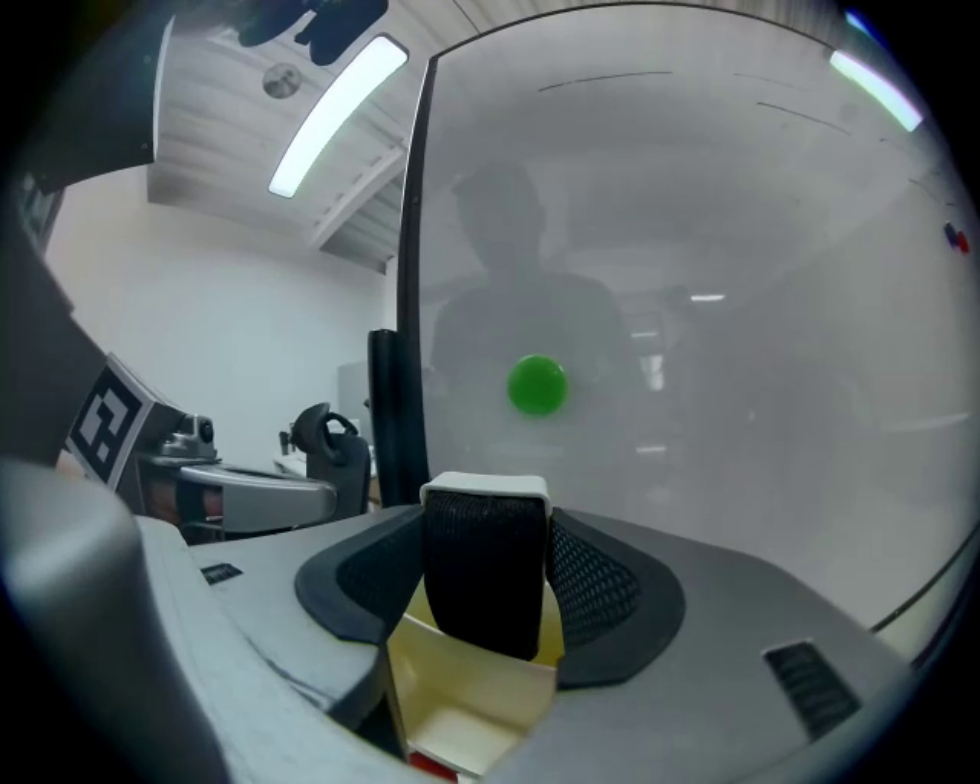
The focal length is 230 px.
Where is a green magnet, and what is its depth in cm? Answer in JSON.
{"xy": [536, 383], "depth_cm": 11.5}
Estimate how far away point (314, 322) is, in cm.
201.8
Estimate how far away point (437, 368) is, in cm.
14.5
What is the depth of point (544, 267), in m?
0.12
